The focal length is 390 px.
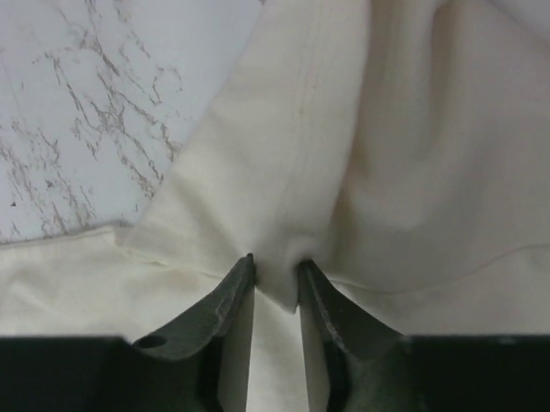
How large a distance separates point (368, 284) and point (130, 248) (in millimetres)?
112

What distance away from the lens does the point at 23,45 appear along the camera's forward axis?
0.615ft

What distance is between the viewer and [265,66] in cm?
13.8

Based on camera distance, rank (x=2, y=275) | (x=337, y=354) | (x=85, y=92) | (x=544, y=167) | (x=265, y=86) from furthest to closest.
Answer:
(x=2, y=275)
(x=85, y=92)
(x=265, y=86)
(x=544, y=167)
(x=337, y=354)

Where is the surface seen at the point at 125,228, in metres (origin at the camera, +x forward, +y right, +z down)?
(0.194, -0.075, 0.011)

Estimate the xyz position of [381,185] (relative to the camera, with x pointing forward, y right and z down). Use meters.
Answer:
(0.131, 0.036, -0.007)

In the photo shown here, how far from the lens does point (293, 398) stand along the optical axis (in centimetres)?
18.0

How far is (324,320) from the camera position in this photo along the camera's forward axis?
8.6cm

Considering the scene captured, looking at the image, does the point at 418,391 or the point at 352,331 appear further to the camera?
the point at 352,331

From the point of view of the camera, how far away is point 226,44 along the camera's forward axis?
14.6 centimetres

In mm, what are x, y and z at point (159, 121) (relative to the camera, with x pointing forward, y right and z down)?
(169, -50, -37)

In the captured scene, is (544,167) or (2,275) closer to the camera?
(544,167)

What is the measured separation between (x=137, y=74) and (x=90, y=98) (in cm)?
3.1

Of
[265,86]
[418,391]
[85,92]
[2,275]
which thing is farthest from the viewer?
[2,275]

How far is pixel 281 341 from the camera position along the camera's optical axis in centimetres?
17.1

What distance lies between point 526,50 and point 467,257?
0.066m

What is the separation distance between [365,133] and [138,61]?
101 mm

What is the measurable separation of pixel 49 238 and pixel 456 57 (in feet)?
0.731

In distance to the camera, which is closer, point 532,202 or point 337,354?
point 337,354

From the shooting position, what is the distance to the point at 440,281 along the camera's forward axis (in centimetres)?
13.8

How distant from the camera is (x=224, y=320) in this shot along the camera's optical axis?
88mm

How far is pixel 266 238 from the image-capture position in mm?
148
